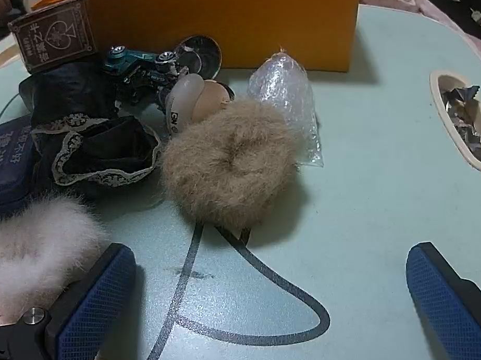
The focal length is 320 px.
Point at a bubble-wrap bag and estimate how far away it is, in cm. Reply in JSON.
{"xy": [286, 92], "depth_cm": 14.9}
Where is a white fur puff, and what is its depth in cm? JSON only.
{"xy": [36, 248], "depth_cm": 8.5}
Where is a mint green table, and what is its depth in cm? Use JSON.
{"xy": [401, 217], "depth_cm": 13.1}
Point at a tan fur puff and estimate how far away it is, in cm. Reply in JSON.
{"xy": [234, 159], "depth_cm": 11.6}
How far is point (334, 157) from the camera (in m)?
0.157
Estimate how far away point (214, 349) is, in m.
0.092
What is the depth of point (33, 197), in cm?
11.9
